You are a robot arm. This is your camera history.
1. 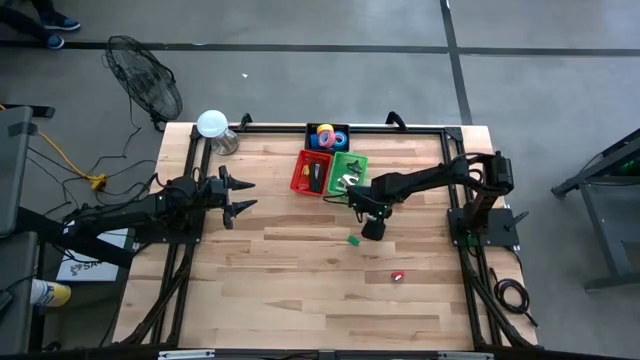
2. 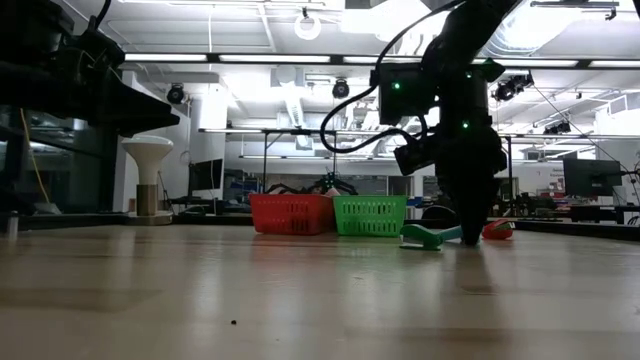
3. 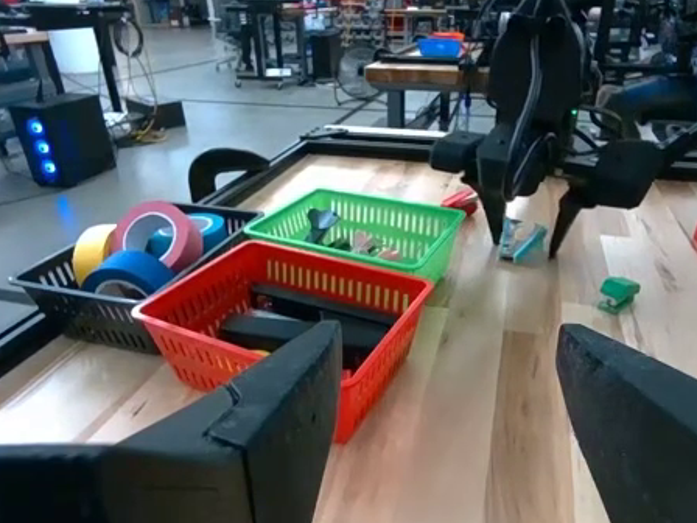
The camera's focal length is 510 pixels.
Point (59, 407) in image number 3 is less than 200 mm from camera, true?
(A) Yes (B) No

B

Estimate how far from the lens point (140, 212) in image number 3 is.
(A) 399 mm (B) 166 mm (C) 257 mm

A

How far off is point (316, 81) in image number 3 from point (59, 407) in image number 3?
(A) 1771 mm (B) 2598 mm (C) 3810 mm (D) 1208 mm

C

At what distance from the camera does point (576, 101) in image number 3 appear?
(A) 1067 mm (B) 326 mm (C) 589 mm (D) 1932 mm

B

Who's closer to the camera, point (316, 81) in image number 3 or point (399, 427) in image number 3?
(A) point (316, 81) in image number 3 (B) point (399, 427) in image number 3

B

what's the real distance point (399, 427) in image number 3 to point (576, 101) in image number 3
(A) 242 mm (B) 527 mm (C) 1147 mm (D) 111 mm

A

